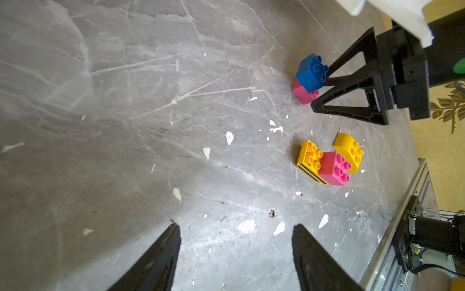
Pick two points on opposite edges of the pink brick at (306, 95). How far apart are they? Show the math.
Physical size: about 3.6 cm
Edge pixels: (292, 88), (314, 99)
Size in the image = sqrt((314 - 292)^2 + (99 - 88)^2) = 25 px
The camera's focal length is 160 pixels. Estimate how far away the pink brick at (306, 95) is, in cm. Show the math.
Depth = focal length * physical size / size in the image = 160 * 3.6 / 25 = 23.0 cm
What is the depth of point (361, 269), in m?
0.274
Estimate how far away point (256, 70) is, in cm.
20.4
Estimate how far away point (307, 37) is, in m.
0.273
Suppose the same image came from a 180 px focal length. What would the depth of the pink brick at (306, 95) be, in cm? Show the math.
Depth = focal length * physical size / size in the image = 180 * 3.6 / 25 = 25.9 cm
